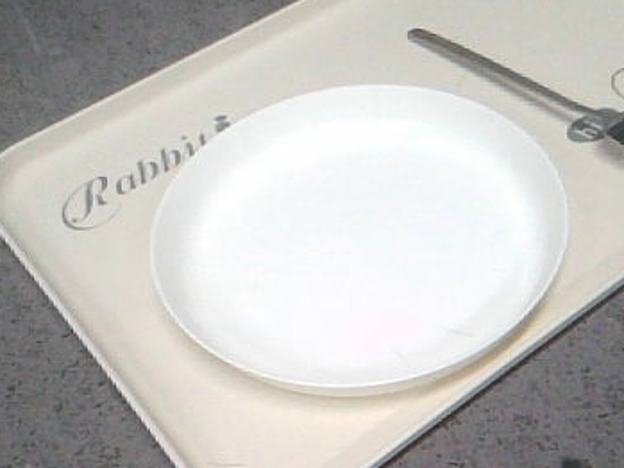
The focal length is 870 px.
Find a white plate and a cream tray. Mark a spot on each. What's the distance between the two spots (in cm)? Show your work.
White plate: pixel (356, 234), depth ≈ 40.1 cm
Cream tray: pixel (129, 222), depth ≈ 42.4 cm
Gap in the image plane ≈ 11.0 cm
Depth gap = 42.4 - 40.1 = 2.3 cm
Total distance = √(gap in the image plane² + depth gap²) = √(11.0² + 2.3²) = 11.2 cm
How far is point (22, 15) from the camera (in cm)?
54.8
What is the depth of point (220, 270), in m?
0.40
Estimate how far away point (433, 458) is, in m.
0.33
